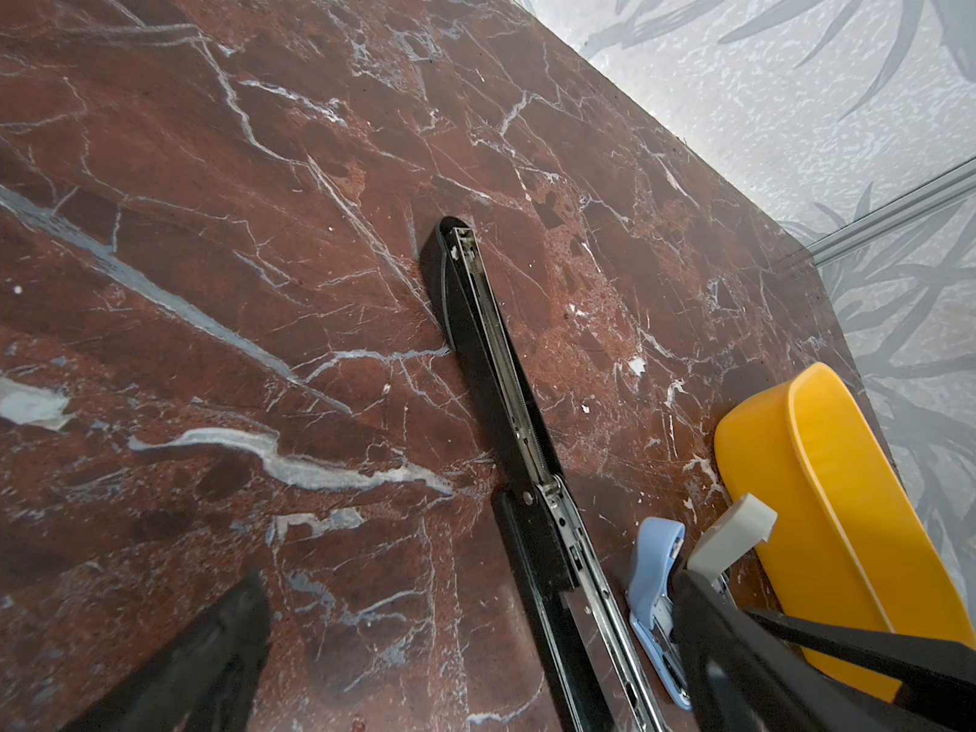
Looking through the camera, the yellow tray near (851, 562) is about 258 mm away.
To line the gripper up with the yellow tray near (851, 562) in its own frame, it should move 243 mm to the right and 133 mm down.
